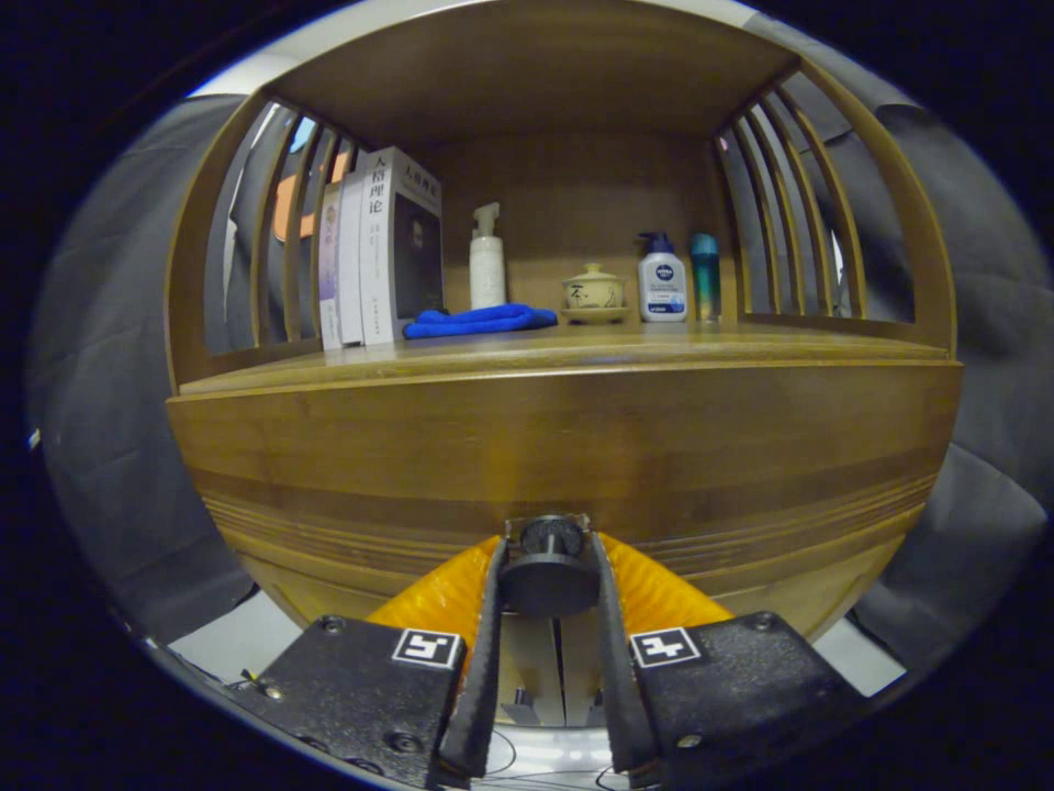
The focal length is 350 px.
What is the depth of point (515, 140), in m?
0.39
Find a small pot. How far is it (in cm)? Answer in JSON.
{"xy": [595, 287], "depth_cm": 38.2}
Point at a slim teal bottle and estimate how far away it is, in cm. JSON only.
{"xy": [703, 243], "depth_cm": 40.1}
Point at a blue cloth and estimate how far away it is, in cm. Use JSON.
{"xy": [507, 316], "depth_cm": 33.6}
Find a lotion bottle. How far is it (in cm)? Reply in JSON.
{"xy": [488, 251], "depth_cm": 39.9}
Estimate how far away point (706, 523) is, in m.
0.15
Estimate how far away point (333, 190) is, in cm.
27.7
